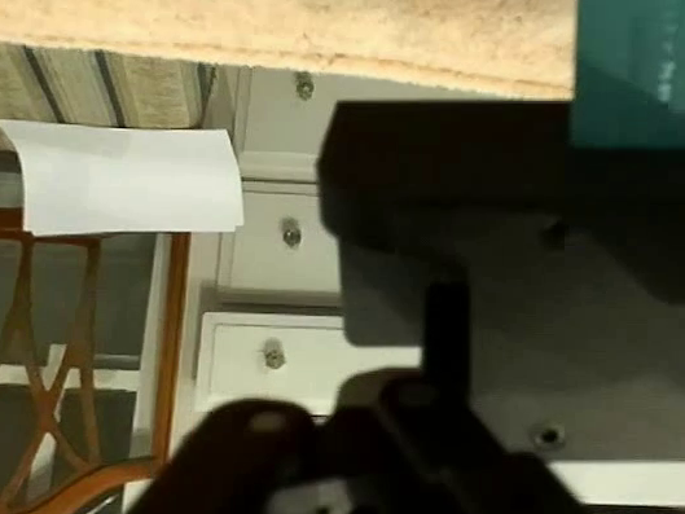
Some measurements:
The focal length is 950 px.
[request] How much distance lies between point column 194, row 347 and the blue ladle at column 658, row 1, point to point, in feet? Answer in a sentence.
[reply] Between point column 194, row 347 and the blue ladle at column 658, row 1, the distance is 4.3 ft.
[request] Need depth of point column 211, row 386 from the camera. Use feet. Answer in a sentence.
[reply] Looking through the camera, point column 211, row 386 is about 4.5 ft away.
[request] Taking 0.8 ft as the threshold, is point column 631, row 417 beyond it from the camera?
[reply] no
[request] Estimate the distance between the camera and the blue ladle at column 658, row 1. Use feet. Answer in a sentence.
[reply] From the lens, the blue ladle at column 658, row 1 is about 0.4 ft away.
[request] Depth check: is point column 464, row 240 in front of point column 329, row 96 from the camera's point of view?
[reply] yes
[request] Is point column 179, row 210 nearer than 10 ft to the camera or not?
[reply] yes
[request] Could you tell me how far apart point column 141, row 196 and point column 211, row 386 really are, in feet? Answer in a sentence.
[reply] Between point column 141, row 196 and point column 211, row 386, the distance is 0.9 ft.
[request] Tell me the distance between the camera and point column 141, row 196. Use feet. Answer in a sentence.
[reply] Relative to the camera, point column 141, row 196 sits at a depth of 4.3 ft.
